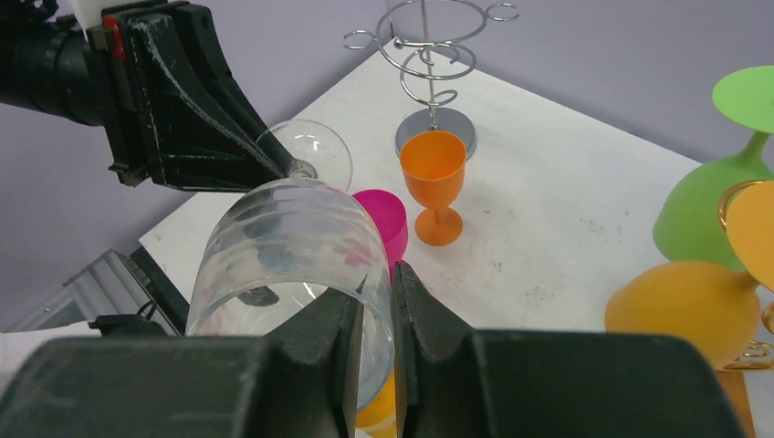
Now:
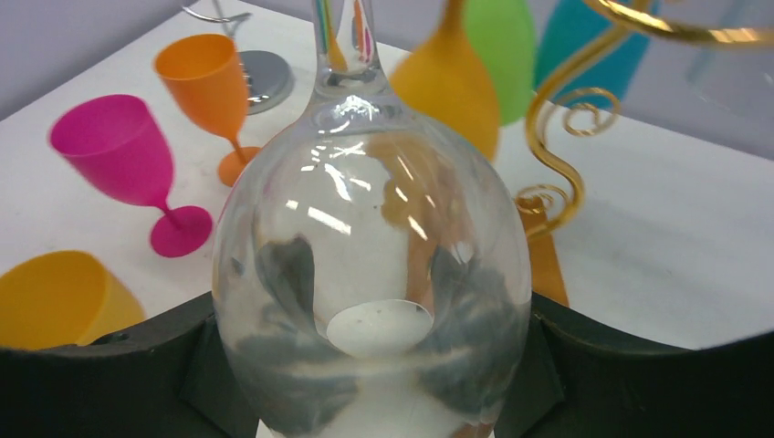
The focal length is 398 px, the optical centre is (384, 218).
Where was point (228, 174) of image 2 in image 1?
[424, 229]
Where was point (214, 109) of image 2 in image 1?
[440, 198]
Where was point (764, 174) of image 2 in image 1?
out of view
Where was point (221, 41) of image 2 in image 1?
[449, 139]
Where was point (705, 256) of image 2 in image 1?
out of view
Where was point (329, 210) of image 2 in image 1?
out of view
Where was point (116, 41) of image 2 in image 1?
[321, 85]
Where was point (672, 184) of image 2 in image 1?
out of view
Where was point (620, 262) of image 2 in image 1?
out of view
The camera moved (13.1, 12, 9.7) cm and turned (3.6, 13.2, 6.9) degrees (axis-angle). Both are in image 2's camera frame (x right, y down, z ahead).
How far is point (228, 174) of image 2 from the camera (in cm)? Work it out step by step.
Match in image 1: (424, 229)
Lens distortion: small
Without the rotation = (424, 229) rotated by (-3.6, -13.2, -6.9) degrees = (335, 255)
Disparity in x = 335 - 228 = 107 px
Pixels from centre = 335 - 384 = -49 px
Depth = (focal length · move right - pixels from centre · move ahead) / disparity = (398 · 13.1 - (-49) · 9.7) / 107 = (5213.8 - (-475.3)) / 107 = 5689.1 / 107 = 53.2 cm
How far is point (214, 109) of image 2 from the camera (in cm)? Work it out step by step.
Match in image 1: (440, 198)
Lens distortion: small
Without the rotation = (440, 198) rotated by (-3.6, -13.2, -6.9) degrees = (347, 222)
Disparity in x = 347 - 214 = 133 px
Pixels from centre = 347 - 384 = -37 px
Depth = (focal length · move right - pixels from centre · move ahead) / disparity = (398 · 13.1 - (-37) · 9.7) / 133 = (5213.8 - (-358.9)) / 133 = 5572.7 / 133 = 41.9 cm
